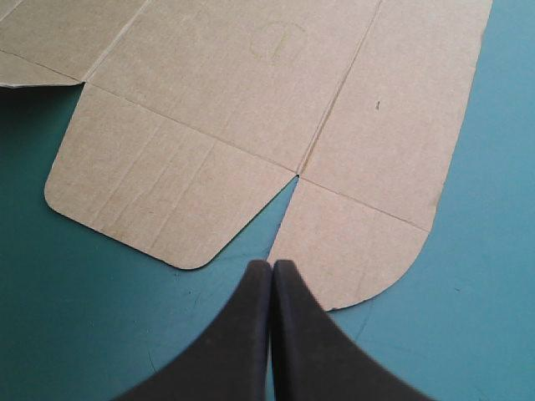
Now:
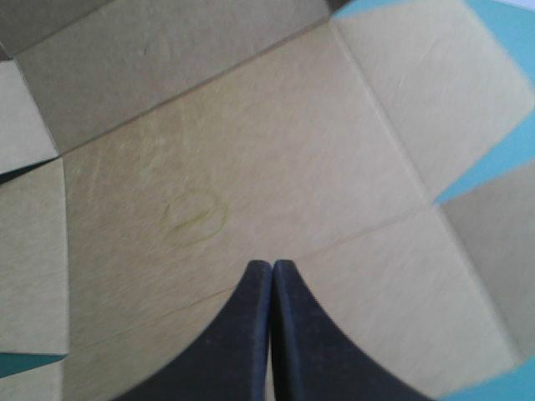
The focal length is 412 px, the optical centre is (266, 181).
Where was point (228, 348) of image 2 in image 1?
on the gripper
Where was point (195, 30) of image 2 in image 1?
out of view
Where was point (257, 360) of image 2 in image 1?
on the gripper
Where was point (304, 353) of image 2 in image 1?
on the gripper
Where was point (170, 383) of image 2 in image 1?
on the gripper
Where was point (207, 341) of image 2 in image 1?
on the gripper
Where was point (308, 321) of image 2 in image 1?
on the gripper
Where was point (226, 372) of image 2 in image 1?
on the gripper
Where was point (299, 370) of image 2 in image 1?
on the gripper
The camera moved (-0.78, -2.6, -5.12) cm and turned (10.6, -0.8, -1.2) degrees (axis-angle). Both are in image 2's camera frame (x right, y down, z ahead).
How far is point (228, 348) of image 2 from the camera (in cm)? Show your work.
In image 1: it moves with the camera, so can't triangulate
Estimated depth ≈ 7.5 cm
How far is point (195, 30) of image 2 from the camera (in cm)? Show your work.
In image 1: out of view, so can't triangulate
Estimated depth ≈ 49.0 cm
